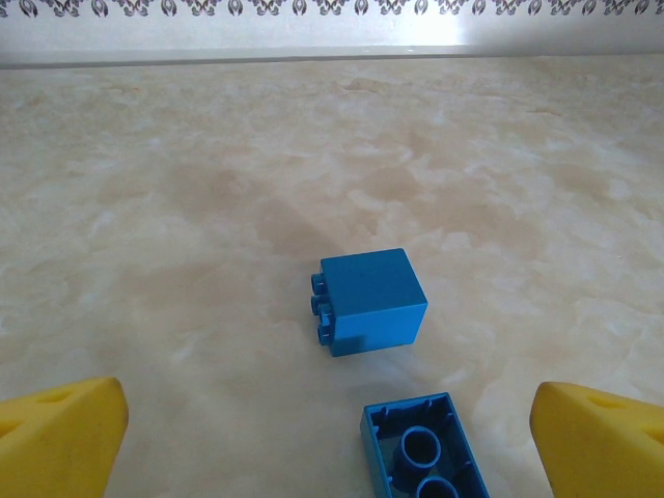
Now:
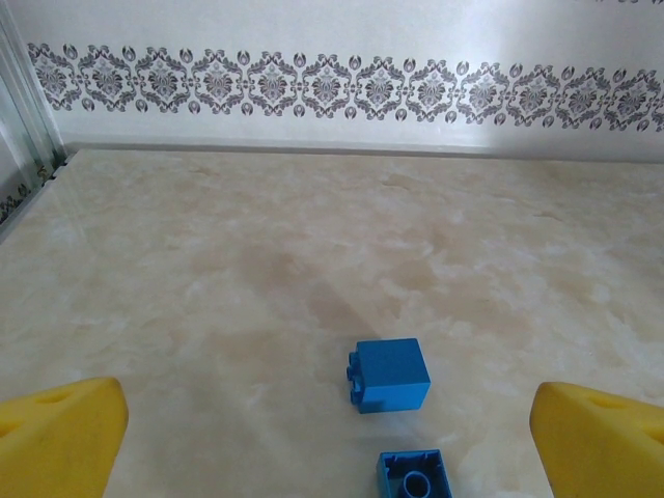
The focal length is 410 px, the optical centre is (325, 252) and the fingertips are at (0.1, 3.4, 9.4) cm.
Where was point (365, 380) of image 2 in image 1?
[335, 308]
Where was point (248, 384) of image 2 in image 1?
[175, 333]
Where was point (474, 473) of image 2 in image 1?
[495, 419]
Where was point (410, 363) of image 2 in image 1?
[396, 280]
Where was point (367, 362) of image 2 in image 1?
[337, 284]
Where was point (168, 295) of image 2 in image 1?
[66, 230]
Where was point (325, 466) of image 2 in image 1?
[287, 433]
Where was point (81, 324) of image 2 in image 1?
out of view
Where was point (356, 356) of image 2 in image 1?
[321, 278]
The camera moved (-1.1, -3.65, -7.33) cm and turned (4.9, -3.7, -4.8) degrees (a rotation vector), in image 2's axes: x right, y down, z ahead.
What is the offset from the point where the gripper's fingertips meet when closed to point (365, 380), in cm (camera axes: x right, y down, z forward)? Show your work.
In image 1: (335, 308)
Lens distortion: small
Without the rotation = (335, 308) rotated by (-4.9, 3.7, 4.8) degrees = (356, 346)
Parallax in y = 346 - 380 = -34 px
Pixels from centre = 346 - 252 = 94 px
Depth = (focal length · move down - pixels from centre · move ahead) / parallax = (410 · (-3.65) - 94 · (-7.33)) / (-34) = (-1496.5 - (-689.02)) / (-34) = -807.48 / (-34) = 23.7 cm
Right of the camera = (x - centre x) · depth / focal length = (365 - 325) · 23.7 / 410 = 2.3 cm
Down from the camera = (y - centre y) · depth / focal length = (380 - 252) · 23.7 / 410 = 7.4 cm
Offset = (right, down, depth) - fingertips = (2.3, 7.4, 23.7) - (0.1, 3.4, 9.4) = (2.2, 4.0, 14.3) cm
Between the fingers? no
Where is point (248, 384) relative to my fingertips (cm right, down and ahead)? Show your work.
In image 1: (175, 333)
Lens distortion: small
Without the rotation = (175, 333) rotated by (-4.9, 3.7, 4.8) degrees = (194, 356)
Parallax in x = 194 - 248 = -54 px
Pixels from centre = 194 - 325 = -131 px
Depth = (focal length · move right - pixels from centre · move ahead) / parallax = (410 · (-1.1) - (-131) · (-7.33)) / (-54) = (-451 - 960.23) / (-54) = -1411.23 / (-54) = 26.1 cm
Right of the camera = (x - centre x) · depth / focal length = (248 - 325) · 26.1 / 410 = -4.9 cm
Down from the camera = (y - centre y) · depth / focal length = (384 - 252) · 26.1 / 410 = 8.4 cm
Offset = (right, down, depth) - fingertips = (-4.9, 8.4, 26.1) - (0.1, 3.4, 9.4) = (-5.0, 5.0, 16.7) cm
Between the fingers? no
